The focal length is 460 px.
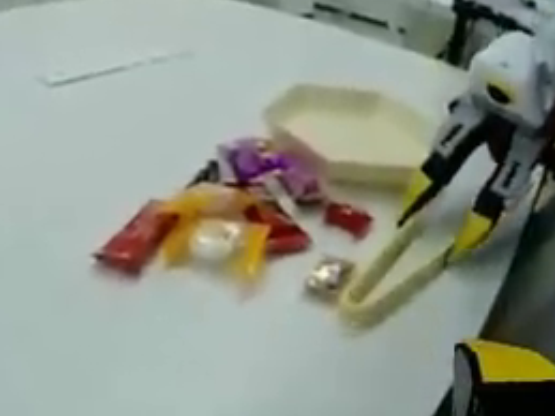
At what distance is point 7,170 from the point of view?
1.222ft

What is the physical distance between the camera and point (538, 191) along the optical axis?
49.2 cm

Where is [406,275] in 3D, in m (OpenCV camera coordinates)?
(0.102, 0.054, 0.345)

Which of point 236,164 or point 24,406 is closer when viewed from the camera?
point 24,406

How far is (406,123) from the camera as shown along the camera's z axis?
55.0 centimetres

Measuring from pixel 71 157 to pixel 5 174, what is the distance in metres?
0.070

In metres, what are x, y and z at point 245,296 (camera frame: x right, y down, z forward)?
(-0.020, 0.060, 0.304)

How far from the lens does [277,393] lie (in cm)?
24.4

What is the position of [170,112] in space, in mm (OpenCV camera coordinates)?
(-127, -114, 523)

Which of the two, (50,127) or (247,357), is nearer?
(247,357)

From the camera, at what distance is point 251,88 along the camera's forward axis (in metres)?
0.625

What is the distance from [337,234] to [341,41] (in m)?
0.692

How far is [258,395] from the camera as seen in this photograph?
0.241 meters

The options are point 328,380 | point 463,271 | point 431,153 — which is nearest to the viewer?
point 328,380

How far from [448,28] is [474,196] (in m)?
2.084

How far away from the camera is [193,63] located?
68.8cm

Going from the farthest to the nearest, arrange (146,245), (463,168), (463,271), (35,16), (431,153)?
(35,16)
(463,168)
(431,153)
(463,271)
(146,245)

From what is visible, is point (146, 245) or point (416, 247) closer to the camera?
point (146, 245)

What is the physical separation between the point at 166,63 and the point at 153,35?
186mm

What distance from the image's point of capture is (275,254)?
0.343 meters

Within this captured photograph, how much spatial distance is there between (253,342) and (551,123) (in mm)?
296

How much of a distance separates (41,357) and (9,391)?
1.21 inches

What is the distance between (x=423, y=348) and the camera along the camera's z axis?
0.286 m
